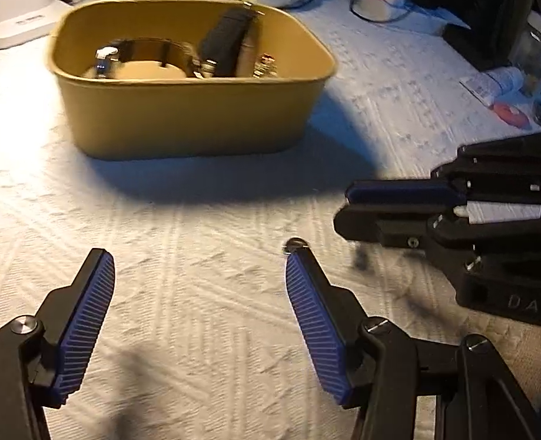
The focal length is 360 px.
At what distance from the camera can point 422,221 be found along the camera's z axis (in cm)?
14.4

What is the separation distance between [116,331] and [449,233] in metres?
0.134

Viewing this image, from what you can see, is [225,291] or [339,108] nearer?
[225,291]

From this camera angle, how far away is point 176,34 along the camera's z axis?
0.234 m

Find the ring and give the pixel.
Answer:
[295,243]

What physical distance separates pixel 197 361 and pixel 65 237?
0.082 meters

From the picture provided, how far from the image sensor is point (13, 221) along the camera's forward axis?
0.142m

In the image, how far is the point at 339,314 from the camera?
3.57 inches

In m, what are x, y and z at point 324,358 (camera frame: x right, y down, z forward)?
(0.015, 0.035, 0.088)

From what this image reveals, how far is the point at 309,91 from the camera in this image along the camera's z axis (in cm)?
18.3

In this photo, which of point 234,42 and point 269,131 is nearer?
point 234,42

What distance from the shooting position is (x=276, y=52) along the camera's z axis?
0.249m

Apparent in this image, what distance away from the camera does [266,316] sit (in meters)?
0.153

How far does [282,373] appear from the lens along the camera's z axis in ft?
0.455

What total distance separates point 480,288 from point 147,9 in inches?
9.97

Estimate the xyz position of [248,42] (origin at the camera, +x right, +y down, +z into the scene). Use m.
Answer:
(-0.010, -0.096, 0.182)

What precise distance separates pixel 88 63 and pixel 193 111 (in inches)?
4.51

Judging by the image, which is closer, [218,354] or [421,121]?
[218,354]
